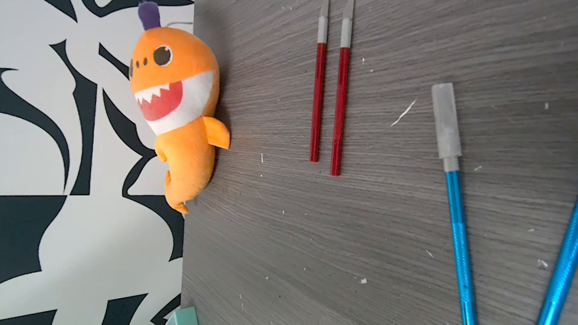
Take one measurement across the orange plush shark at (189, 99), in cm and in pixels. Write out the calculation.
True span ≈ 9.3 cm
Opposite edges: (143, 114), (218, 90)
Span in pixels = √((218 - 143)² + (114 - 90)²) = 79 px
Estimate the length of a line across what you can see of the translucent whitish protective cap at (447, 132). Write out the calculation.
True span ≈ 4.8 cm
Opposite edges: (441, 83), (452, 170)
Span in pixels = √((452 - 441)² + (170 - 83)²) = 88 px
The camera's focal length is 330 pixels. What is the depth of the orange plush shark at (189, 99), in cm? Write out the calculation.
Depth = focal length × true span / span in pixels = 330 × 9.3 / 79 = 38.8 cm
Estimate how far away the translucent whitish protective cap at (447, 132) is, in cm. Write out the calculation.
Depth = focal length × true span / span in pixels = 330 × 4.8 / 88 = 18.0 cm
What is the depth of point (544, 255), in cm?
15.8
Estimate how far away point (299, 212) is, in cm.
31.2
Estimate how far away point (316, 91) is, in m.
0.285
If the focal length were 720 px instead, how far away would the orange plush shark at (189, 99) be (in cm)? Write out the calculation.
Depth = focal length × true span / span in pixels = 720 × 9.3 / 79 = 84.8 cm
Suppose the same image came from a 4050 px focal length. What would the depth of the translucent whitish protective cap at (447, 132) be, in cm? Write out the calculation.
Depth = focal length × true span / span in pixels = 4050 × 4.8 / 88 = 220.9 cm
